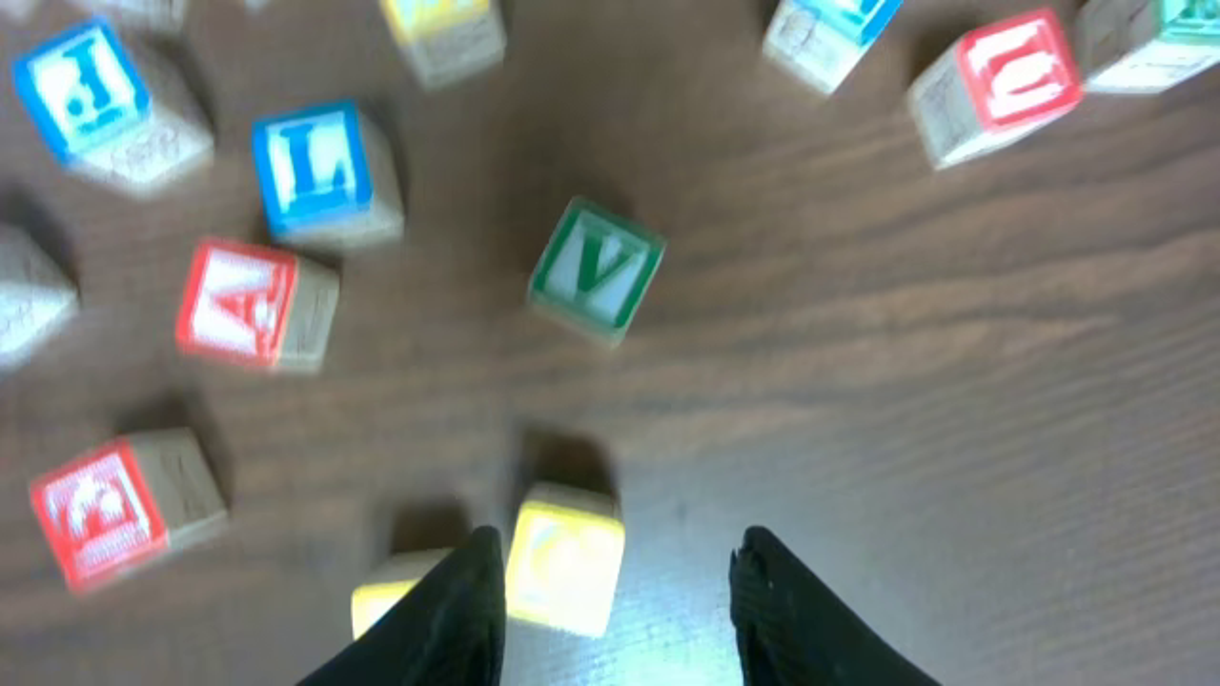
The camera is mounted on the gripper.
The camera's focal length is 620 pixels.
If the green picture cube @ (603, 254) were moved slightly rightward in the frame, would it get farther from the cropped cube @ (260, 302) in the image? Yes.
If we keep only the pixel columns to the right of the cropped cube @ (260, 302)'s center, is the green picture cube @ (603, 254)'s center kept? Yes.
